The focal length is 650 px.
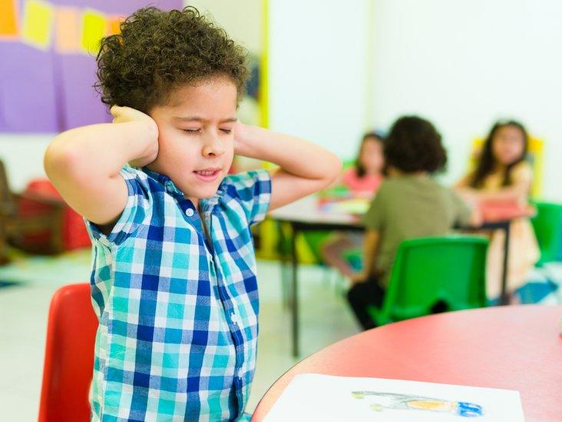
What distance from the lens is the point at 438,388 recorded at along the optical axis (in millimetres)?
813

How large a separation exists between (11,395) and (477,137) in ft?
13.7

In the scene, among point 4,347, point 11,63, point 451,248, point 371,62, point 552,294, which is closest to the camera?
point 451,248

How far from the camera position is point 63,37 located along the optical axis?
196 inches

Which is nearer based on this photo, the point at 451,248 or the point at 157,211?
the point at 157,211

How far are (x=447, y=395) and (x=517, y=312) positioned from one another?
42 cm

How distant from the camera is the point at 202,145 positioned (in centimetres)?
97

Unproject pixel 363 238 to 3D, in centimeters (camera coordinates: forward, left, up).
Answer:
(360, -46, -15)

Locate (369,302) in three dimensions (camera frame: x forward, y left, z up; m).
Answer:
(2.38, -0.33, -0.34)

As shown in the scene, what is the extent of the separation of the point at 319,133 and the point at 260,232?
0.89m

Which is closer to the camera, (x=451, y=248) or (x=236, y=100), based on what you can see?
(x=236, y=100)

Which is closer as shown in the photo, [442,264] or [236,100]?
[236,100]

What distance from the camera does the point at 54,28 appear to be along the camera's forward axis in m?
4.92

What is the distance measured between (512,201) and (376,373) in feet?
8.26

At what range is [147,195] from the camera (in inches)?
38.1

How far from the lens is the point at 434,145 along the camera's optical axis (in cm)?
245

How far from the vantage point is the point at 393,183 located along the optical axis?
7.83 ft

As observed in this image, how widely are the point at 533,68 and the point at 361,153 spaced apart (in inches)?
84.4

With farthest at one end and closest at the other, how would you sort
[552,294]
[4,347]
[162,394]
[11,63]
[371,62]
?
[371,62], [11,63], [552,294], [4,347], [162,394]

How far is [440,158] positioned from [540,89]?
10.1 ft

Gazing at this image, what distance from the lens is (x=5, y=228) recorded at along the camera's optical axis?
14.8ft

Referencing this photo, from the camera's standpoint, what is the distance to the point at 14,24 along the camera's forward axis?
185 inches

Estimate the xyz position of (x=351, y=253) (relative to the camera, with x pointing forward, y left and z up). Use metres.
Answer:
(3.35, -0.37, -0.22)
